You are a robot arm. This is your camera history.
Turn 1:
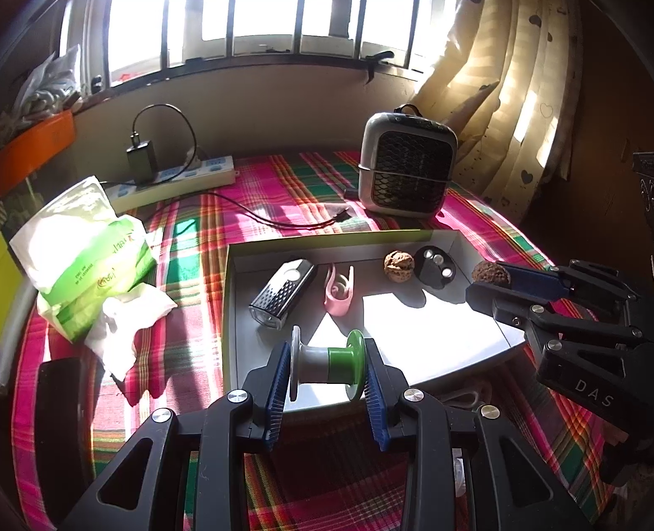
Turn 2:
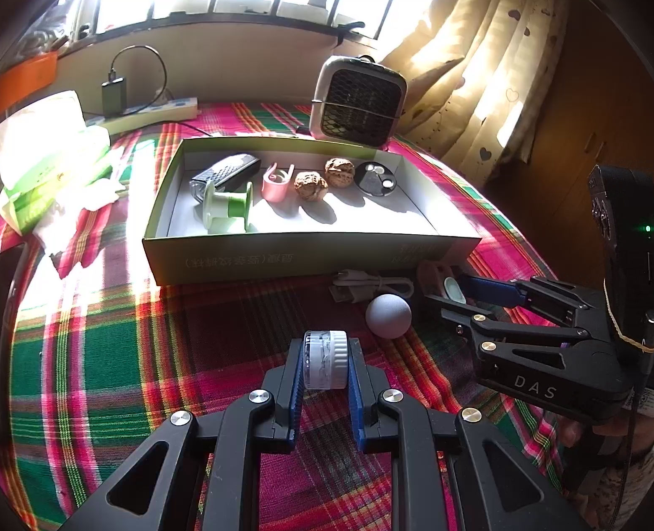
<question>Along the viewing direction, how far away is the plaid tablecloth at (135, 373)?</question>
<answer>9.2 centimeters</answer>
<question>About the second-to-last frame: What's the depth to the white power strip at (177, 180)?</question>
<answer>33.3 centimeters</answer>
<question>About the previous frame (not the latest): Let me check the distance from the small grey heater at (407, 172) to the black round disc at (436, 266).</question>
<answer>12.2 centimeters</answer>
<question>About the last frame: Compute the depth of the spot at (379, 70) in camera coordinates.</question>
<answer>25.5 centimeters</answer>
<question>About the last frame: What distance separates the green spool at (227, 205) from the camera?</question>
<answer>15.4 centimeters</answer>
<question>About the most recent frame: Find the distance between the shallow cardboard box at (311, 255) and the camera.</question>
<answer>14.5 centimeters</answer>
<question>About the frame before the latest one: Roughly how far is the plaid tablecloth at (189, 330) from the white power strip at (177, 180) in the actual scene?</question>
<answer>26.6 centimeters</answer>
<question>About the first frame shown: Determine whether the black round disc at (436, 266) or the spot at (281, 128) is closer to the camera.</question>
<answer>The black round disc at (436, 266)</answer>
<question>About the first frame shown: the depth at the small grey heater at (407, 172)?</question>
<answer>28.3 centimeters</answer>
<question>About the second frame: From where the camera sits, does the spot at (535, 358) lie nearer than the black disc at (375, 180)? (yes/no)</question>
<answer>Yes</answer>
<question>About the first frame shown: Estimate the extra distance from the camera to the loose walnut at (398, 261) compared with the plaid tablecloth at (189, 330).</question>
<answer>4.1 centimeters</answer>
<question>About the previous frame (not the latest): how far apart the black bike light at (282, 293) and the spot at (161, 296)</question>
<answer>10.9 centimeters</answer>
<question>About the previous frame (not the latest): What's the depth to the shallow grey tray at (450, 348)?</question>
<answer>18.8 centimeters</answer>
